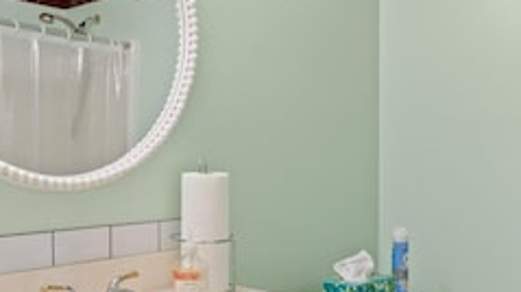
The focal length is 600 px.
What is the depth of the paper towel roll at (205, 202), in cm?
134.4
